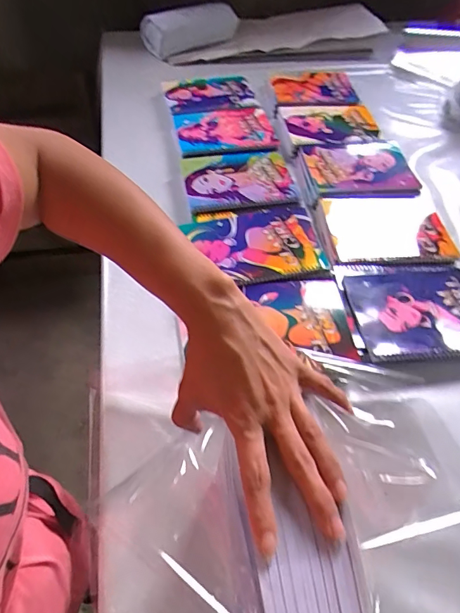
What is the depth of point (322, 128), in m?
0.869
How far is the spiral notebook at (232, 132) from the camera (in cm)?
84.1
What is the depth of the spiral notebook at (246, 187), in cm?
75.6
